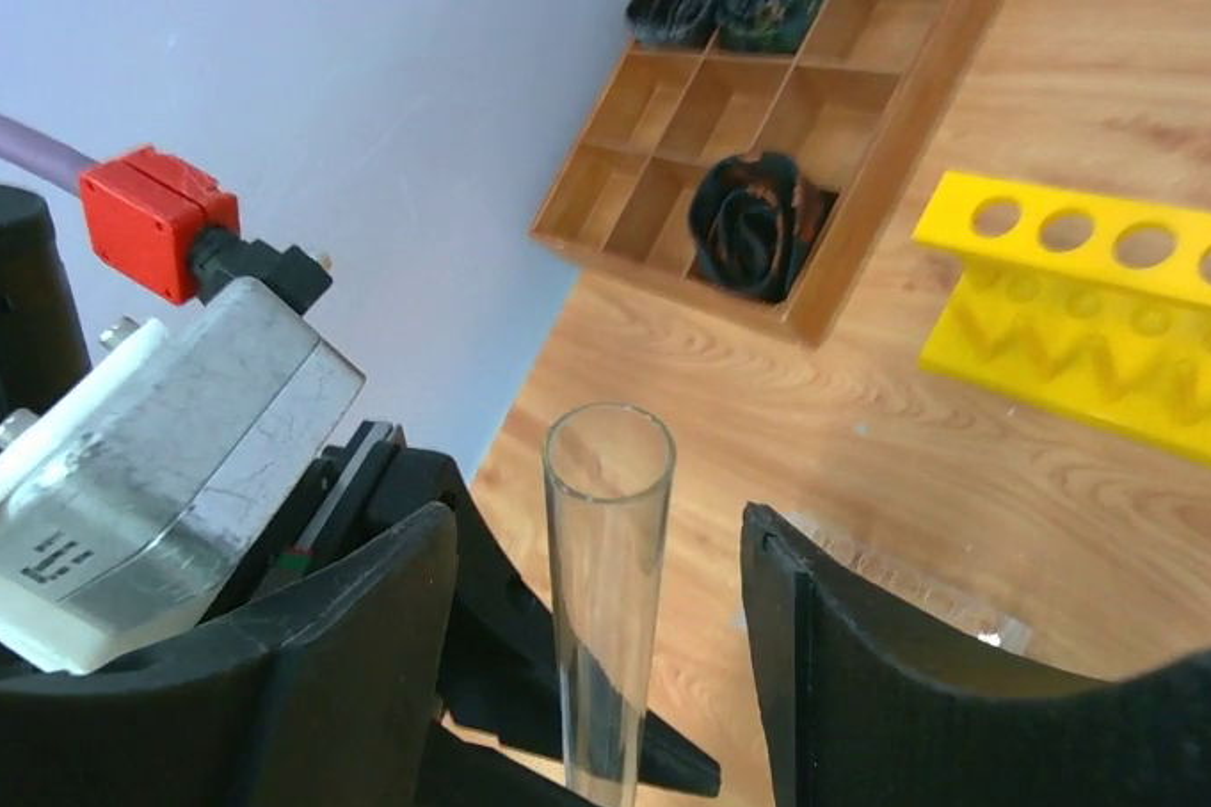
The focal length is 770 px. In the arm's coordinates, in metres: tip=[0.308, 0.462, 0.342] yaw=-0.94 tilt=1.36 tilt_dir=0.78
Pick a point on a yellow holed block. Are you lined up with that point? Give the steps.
Yellow holed block: at (1103, 265)
Going straight down, the gripper lands at: (974, 685)
Gap right in the image: about 0.102 m
Gap up in the image: about 0.155 m
Image right, in the arm's axes = (cos(yaw), sin(yaw)) = (cos(-0.94), sin(-0.94)) = (0.590, -0.808)
Image up, in the arm's axes = (-sin(yaw), cos(yaw)) = (0.808, 0.590)
Move = gap right * image right + gap up * image up = 0.102 * (0.590, -0.808) + 0.155 * (0.808, 0.590) = (0.185, 0.009) m
New position = tip + move = (0.308, 0.462) + (0.185, 0.009) = (0.493, 0.471) m
Length of the move = sqrt(0.185^2 + 0.009^2) = 0.185 m
Lined up (within 0.02 m)? 0.185 >= 0.02, so no
